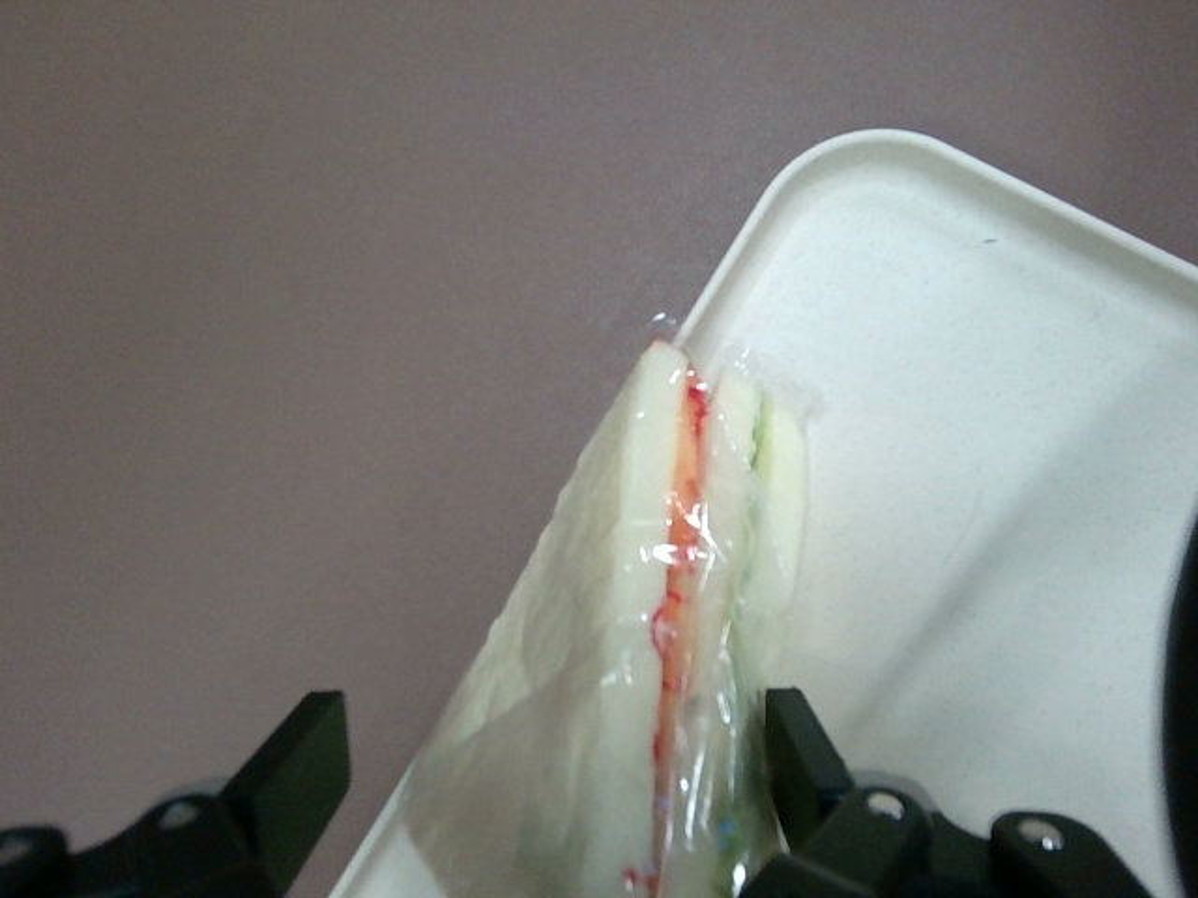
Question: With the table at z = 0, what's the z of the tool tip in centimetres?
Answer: 5.3 centimetres.

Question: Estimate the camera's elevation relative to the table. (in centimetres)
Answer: 20.8 centimetres.

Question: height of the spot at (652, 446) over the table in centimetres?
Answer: 5.1 centimetres.

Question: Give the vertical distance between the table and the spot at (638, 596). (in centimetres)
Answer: 6.6 centimetres.

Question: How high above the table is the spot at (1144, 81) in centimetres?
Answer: 0.0 centimetres.

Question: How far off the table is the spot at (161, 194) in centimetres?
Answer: 0.0 centimetres.

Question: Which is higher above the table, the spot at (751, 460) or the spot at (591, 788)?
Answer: The spot at (591, 788).

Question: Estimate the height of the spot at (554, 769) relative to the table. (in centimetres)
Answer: 6.8 centimetres.

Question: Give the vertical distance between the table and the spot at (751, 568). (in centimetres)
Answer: 4.8 centimetres.

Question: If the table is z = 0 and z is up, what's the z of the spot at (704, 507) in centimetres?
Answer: 5.3 centimetres.

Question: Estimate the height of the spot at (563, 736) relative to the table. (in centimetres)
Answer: 6.8 centimetres.

